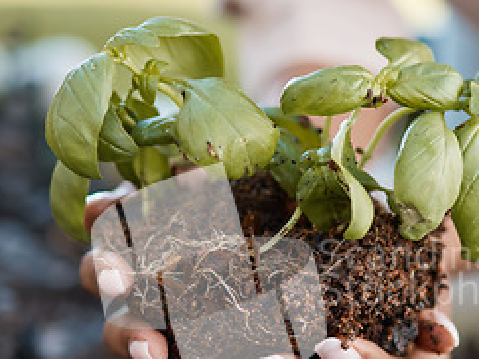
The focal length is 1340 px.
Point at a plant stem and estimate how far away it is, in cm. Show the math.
Pixel: (383, 131)
Opposite edges: (359, 162), (405, 109)
Span in the image = sqrt((405 - 359)^2 + (162 - 109)^2) = 70 px
True span ≈ 2.8 cm
Distance = focal length * true span / span in the image = 1340 * 2.8 / 70 = 53.6 cm
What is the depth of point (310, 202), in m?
0.528
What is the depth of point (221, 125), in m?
0.492
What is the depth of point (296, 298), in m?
0.525
